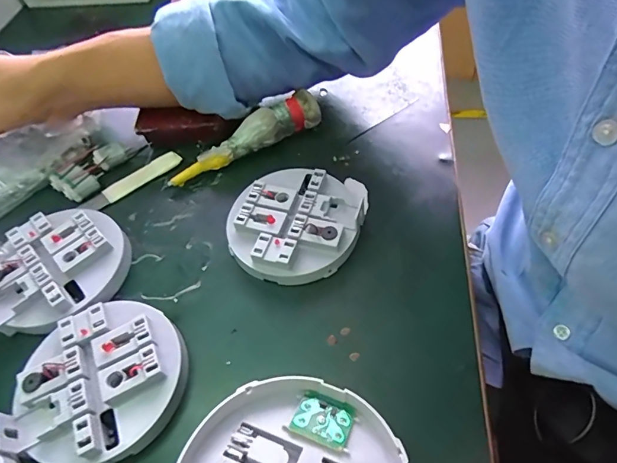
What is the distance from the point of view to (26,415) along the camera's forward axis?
25.7 centimetres

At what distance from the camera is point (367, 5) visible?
0.311 meters

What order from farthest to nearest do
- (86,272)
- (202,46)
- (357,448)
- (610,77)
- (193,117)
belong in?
(193,117)
(202,46)
(86,272)
(357,448)
(610,77)

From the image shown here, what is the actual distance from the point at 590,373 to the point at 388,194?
196mm

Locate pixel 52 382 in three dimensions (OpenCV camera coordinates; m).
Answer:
(-0.158, 0.094, 0.258)

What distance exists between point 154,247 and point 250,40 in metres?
0.189

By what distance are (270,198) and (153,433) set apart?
0.181 meters

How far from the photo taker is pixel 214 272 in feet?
1.047

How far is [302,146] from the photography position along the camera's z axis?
1.288 feet

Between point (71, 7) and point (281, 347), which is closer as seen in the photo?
point (281, 347)

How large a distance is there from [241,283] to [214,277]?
2.2cm

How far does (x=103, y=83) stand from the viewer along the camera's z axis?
1.245 feet

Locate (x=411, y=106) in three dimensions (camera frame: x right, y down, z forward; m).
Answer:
(0.103, -0.124, 0.405)

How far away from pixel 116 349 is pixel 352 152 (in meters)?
0.248

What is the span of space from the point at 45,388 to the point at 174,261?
4.60 inches

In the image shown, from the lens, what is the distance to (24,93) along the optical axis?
36.1 centimetres

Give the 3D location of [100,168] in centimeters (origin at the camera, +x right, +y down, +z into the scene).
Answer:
(-18.9, -5.7, 38.5)

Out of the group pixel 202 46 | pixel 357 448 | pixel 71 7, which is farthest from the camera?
pixel 71 7

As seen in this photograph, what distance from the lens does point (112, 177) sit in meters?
0.393

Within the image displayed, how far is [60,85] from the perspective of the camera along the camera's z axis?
37.0 centimetres

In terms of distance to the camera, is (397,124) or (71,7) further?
(71,7)

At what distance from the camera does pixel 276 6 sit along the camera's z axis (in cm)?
35.0

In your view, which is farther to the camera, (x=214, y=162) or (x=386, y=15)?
(x=214, y=162)
